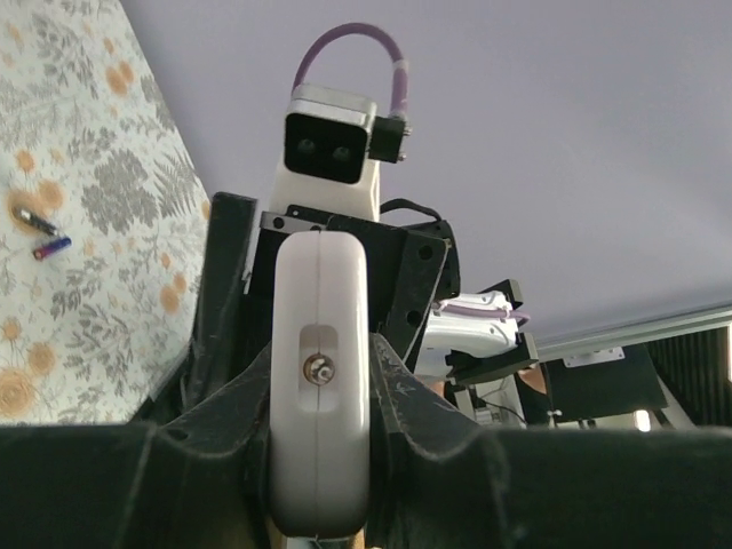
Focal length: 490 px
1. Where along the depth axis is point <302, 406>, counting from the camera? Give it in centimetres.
Roughly 8.3 centimetres from the viewpoint.
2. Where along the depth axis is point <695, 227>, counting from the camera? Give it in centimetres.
Roughly 80.5 centimetres from the viewpoint.
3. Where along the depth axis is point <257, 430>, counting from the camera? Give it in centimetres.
Roughly 8.2 centimetres from the viewpoint.
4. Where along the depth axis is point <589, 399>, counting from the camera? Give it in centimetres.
Roughly 99.1 centimetres from the viewpoint.
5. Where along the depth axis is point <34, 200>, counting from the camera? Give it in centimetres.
Roughly 46.4 centimetres from the viewpoint.
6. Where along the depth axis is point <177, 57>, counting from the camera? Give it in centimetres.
Roughly 76.3 centimetres from the viewpoint.
